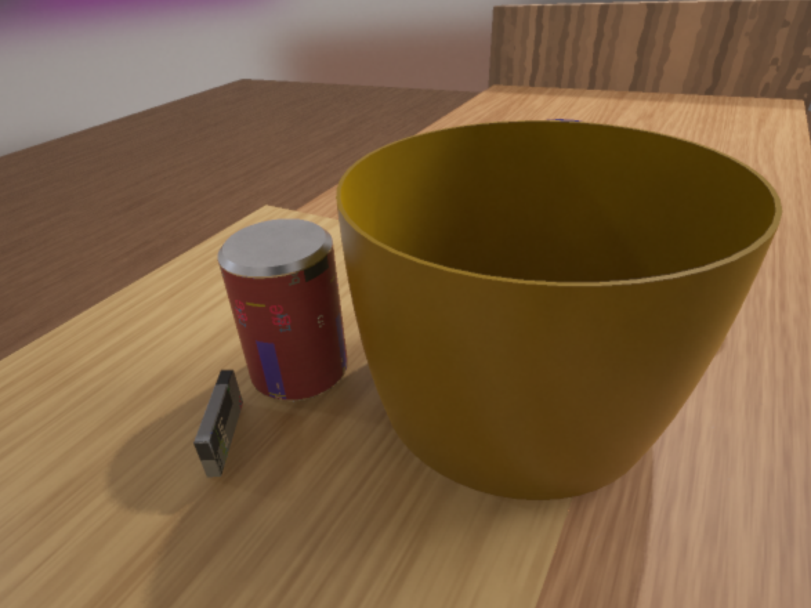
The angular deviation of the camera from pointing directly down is 56 deg.
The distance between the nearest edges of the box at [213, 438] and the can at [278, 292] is 1.2 centimetres.
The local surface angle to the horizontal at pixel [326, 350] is 90 deg.
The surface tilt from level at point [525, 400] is 86 deg.
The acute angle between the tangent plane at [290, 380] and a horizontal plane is 90 deg.
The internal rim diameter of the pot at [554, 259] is 20.7 centimetres.
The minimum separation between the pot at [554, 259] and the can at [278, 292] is 1.4 centimetres.
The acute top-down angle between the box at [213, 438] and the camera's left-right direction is 88 deg.
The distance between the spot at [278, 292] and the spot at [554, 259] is 21.7 centimetres.
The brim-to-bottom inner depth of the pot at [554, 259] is 14.7 centimetres.
